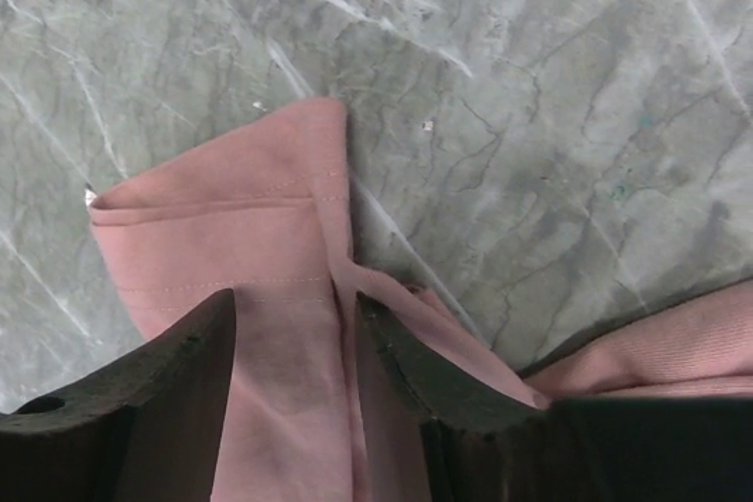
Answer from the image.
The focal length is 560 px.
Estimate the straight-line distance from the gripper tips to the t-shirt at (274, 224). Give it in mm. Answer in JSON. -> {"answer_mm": 22}
